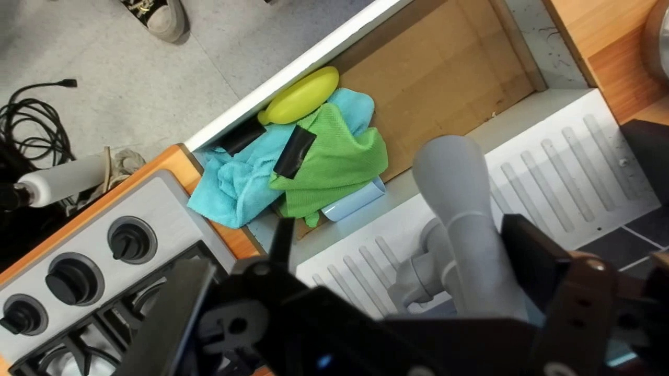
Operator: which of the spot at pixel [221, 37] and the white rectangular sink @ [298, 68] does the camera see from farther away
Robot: The spot at pixel [221, 37]
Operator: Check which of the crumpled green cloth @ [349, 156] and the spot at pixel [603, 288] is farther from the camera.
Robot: The crumpled green cloth @ [349, 156]
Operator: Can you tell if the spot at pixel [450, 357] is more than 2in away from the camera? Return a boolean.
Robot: True
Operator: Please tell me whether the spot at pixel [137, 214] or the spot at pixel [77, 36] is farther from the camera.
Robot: The spot at pixel [77, 36]
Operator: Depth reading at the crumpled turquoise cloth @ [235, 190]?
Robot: 15.0in
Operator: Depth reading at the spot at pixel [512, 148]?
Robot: 13.0in
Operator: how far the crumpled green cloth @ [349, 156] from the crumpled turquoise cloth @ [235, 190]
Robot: 4.9in
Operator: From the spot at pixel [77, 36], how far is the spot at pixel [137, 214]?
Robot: 32.8in
